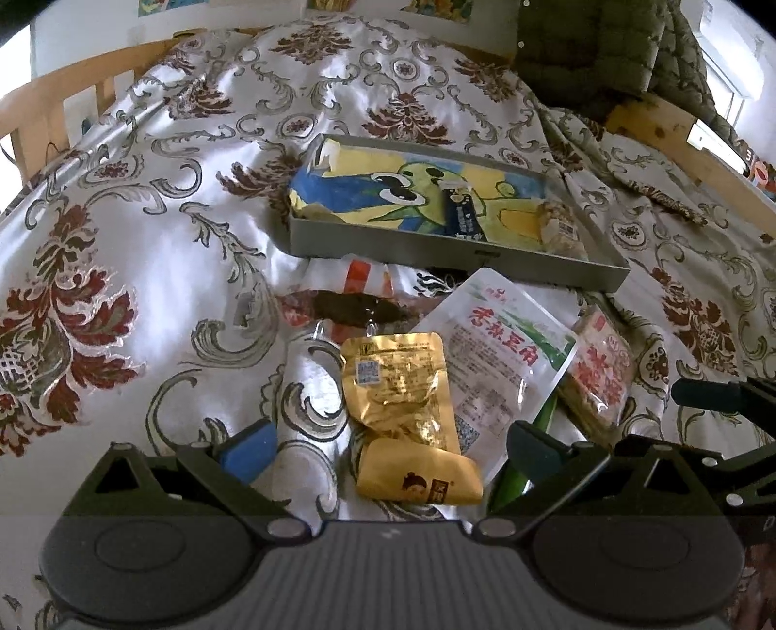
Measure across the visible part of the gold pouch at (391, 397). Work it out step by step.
Physical span ~ 6.0 cm
Opposite edges: (346, 402), (449, 392)
Apparent span = sqrt((449 - 346)**2 + (402 - 392)**2) = 103 px
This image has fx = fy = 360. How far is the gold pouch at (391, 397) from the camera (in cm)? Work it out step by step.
Depth = focal length * physical span / apparent span = 360 * 6.0 / 103 = 21.0 cm
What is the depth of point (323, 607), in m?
0.040
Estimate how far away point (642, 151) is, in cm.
53.1
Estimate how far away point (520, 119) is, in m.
0.636
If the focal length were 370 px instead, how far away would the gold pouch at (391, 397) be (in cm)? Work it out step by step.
Depth = focal length * physical span / apparent span = 370 * 6.0 / 103 = 21.6 cm
